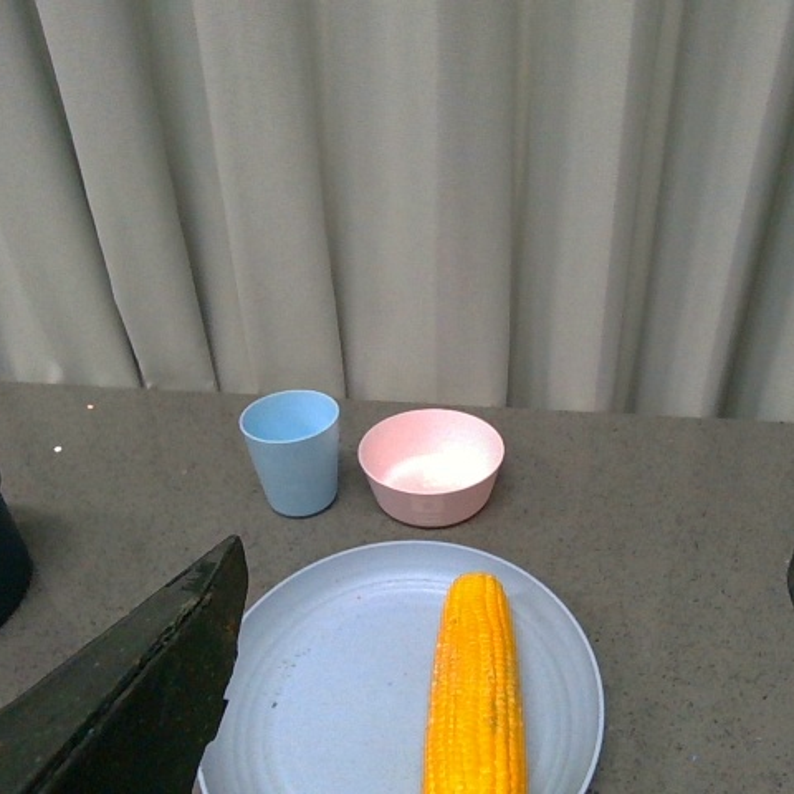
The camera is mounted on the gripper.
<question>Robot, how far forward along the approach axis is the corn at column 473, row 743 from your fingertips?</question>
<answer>116 millimetres.</answer>
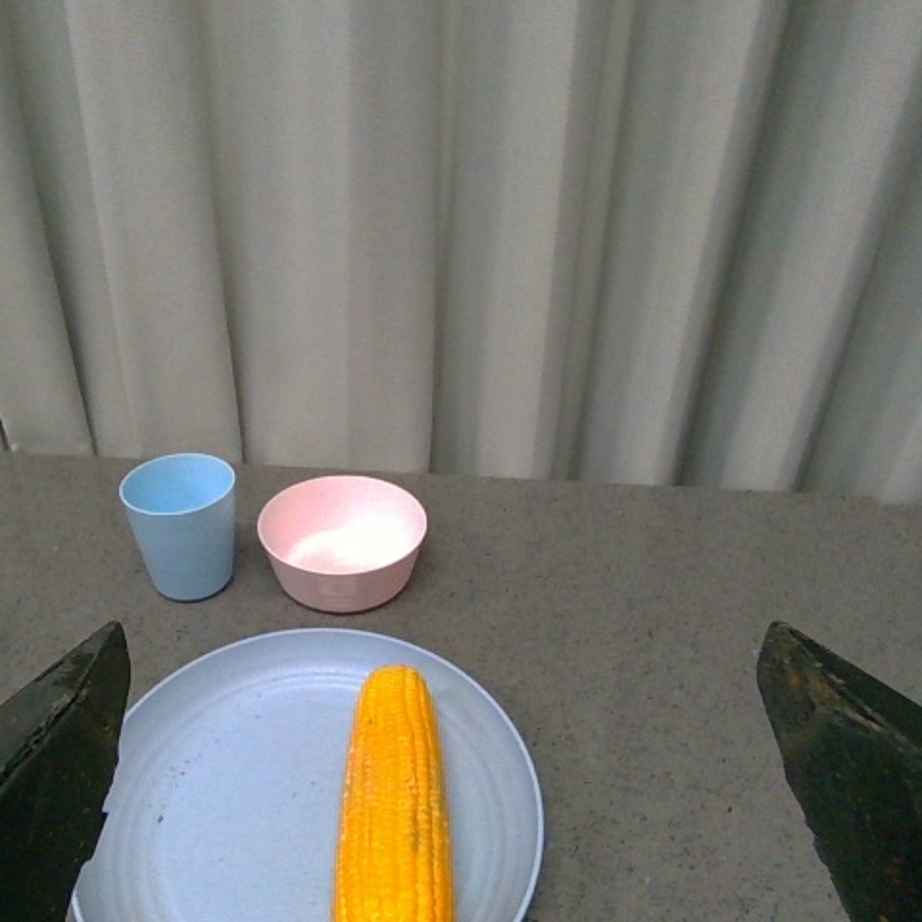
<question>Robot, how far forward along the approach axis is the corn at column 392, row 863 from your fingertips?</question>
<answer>116 millimetres.</answer>
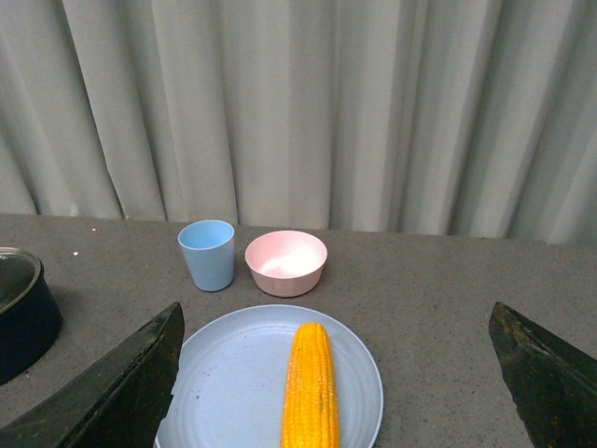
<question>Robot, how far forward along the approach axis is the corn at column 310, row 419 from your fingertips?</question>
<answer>116 millimetres.</answer>
